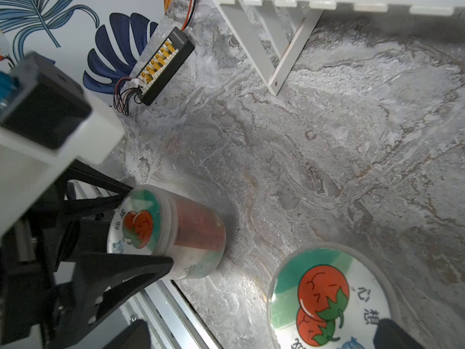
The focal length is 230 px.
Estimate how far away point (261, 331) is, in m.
0.250
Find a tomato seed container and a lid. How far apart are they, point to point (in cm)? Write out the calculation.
Tomato seed container: at (160, 223), depth ~ 20.6 cm
Lid: at (330, 301), depth ~ 14.9 cm
Offset across the image ~ 13.9 cm
Depth offset = 20.6 - 14.9 = 5.7 cm
Distance = sqrt(offset across the image**2 + depth offset**2) = sqrt(13.9**2 + 5.7**2) = 15.0 cm
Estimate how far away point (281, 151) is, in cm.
29.5
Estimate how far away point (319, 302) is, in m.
0.152
